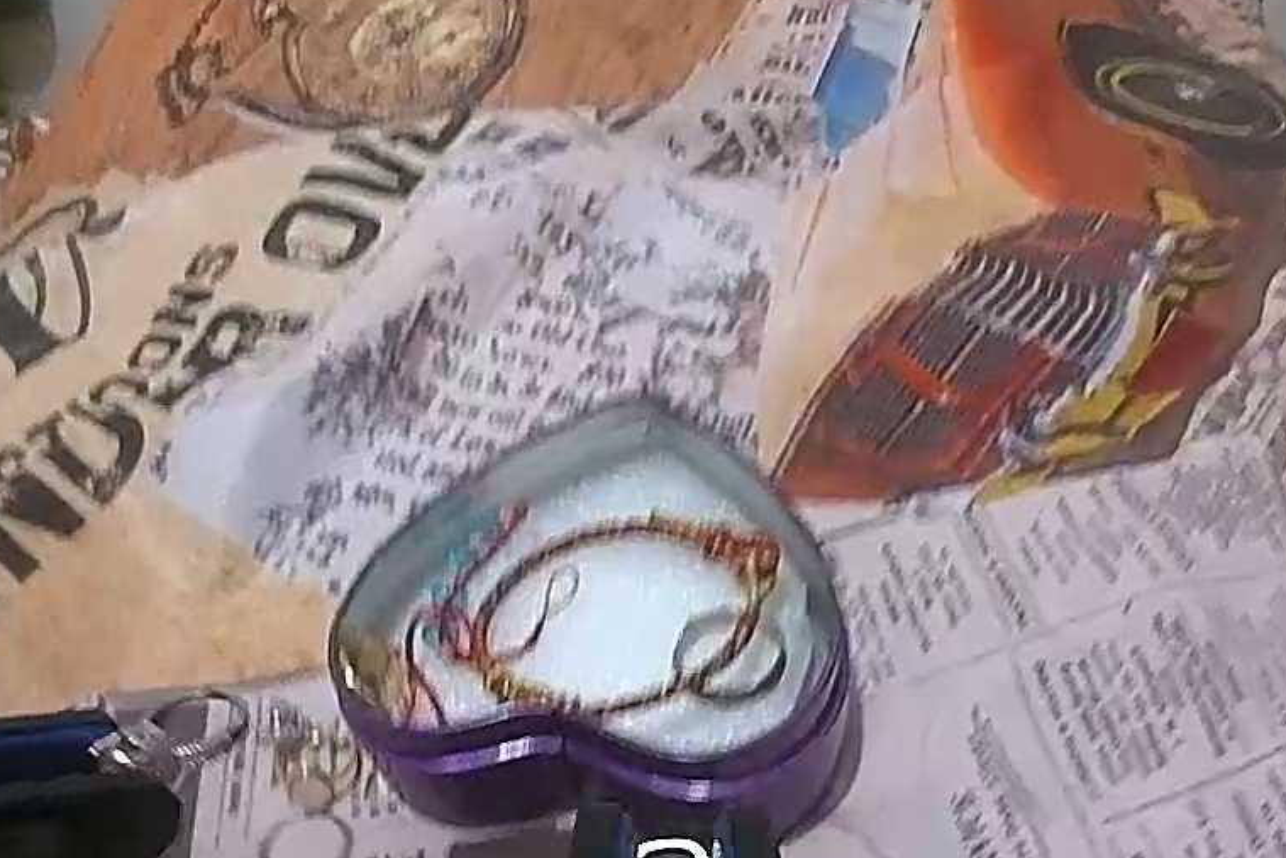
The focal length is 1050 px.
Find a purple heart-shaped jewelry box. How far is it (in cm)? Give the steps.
Position in the image: (615, 614)
Opposite edges: (339, 607), (843, 620)
Span in the image = √((843 − 339)² + (620 − 607)²) = 504 px
Physical span ≈ 10.1 cm
Depth = focal length × physical span / span in the image = 1050 × 10.1 / 504 = 21.0 cm
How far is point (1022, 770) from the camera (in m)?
0.196
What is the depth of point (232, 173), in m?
0.337
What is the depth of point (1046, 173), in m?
0.434
